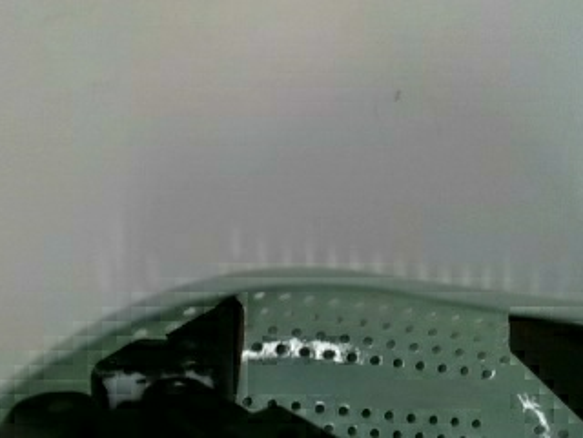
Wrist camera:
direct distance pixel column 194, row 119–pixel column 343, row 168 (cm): 5.2
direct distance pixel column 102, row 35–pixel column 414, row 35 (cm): 10.3
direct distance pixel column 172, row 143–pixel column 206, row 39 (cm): 3.6
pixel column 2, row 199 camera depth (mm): 191
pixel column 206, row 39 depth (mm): 184
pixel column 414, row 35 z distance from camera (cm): 17.9
